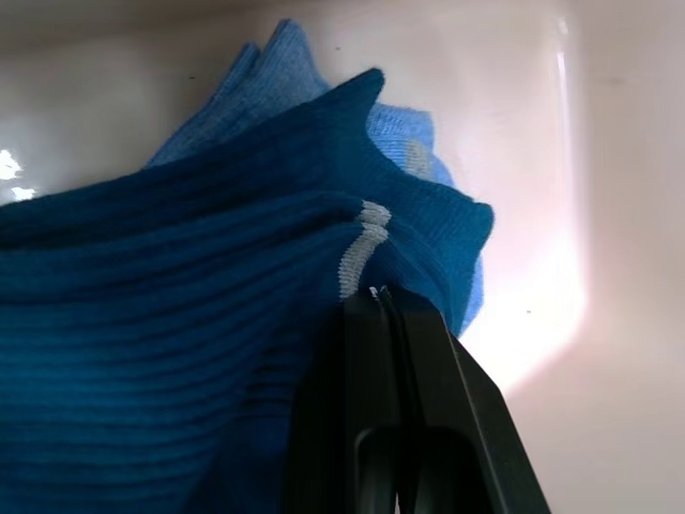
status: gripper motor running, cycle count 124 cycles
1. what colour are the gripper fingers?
the gripper fingers are black.
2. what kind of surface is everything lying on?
it's all on a smooth, shiny, pale surface.
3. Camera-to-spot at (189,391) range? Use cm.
7.5 cm.
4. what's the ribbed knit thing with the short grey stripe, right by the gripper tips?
a dark blue sock
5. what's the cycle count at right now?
the cycle count is at 124 cycles.
